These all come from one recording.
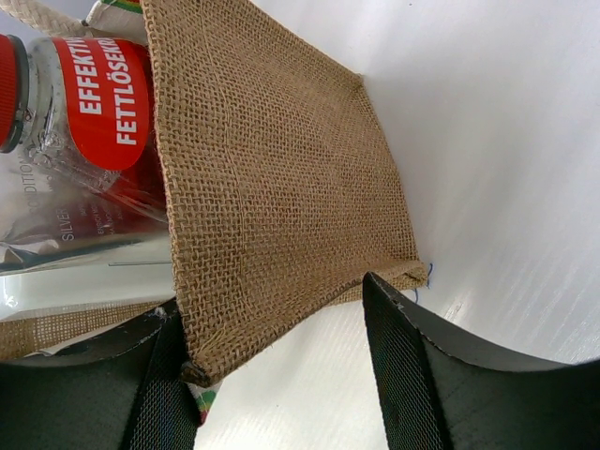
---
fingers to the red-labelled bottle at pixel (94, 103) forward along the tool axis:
1.4 centimeters
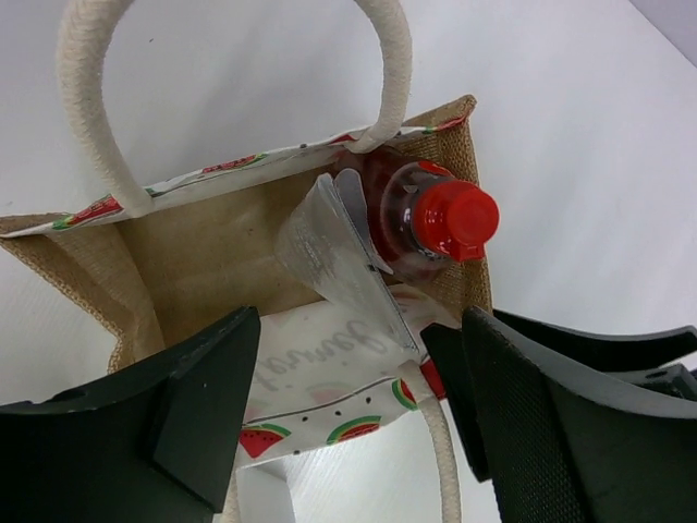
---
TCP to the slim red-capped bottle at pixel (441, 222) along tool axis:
3.0 centimeters
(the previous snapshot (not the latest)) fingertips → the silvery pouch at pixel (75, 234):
7.7 centimeters
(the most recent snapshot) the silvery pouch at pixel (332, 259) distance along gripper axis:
3.5 centimeters
